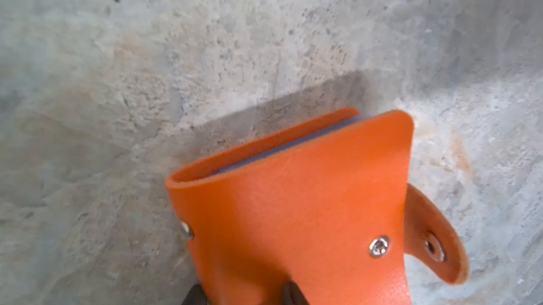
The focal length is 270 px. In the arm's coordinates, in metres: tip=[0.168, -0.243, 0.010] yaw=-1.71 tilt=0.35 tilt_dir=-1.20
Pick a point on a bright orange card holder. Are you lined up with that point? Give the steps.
Bright orange card holder: at (292, 217)
Spot straight below the gripper: (240, 299)
Error right in the picture ≈ 0.014 m
Error up in the picture ≈ 0.032 m
Picture right, in the arm's axes = (cos(yaw), sin(yaw)) = (cos(-1.71), sin(-1.71)) = (-0.139, -0.990)
Picture up, in the arm's axes = (-sin(yaw), cos(yaw)) = (0.990, -0.139)
Move = error right × picture right + error up × picture up = 0.014 × (-0.139, -0.990) + 0.032 × (0.990, -0.139) = (0.030, -0.018) m
Target = tip + move = (0.168, -0.243) + (0.030, -0.018) = (0.198, -0.261) m
Length of the move = √(0.030² + (-0.018)²) = 0.035 m
Lined up (within 0.02 m)? 0.035 ≥ 0.02, so no
